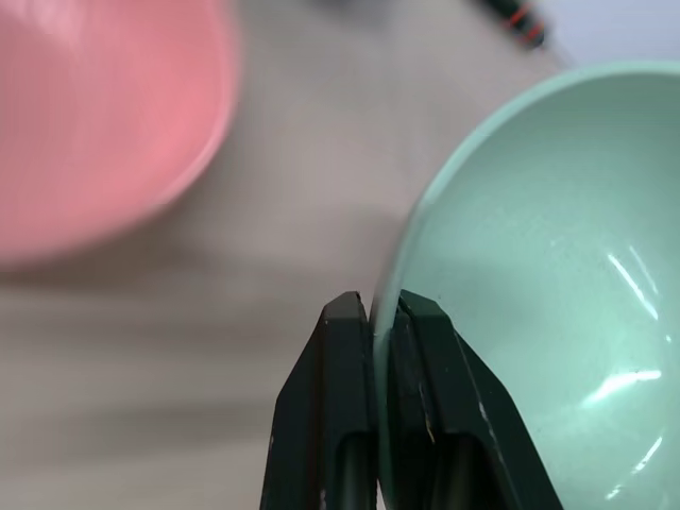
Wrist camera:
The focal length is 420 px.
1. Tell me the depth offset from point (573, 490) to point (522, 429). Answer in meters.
About -0.062 m
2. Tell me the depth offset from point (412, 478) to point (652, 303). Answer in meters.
About 0.069 m
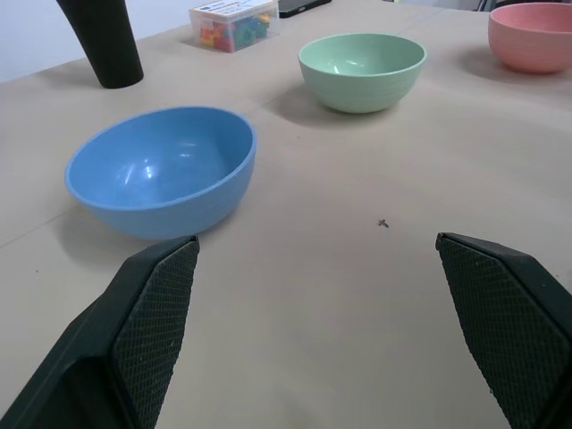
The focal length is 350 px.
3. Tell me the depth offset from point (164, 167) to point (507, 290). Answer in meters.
About -0.239 m
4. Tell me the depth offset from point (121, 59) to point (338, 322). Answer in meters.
About -0.283 m
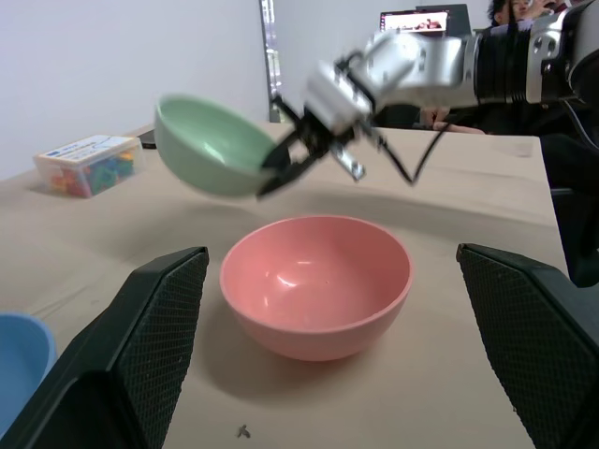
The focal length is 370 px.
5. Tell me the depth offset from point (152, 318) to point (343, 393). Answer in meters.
About 0.163 m
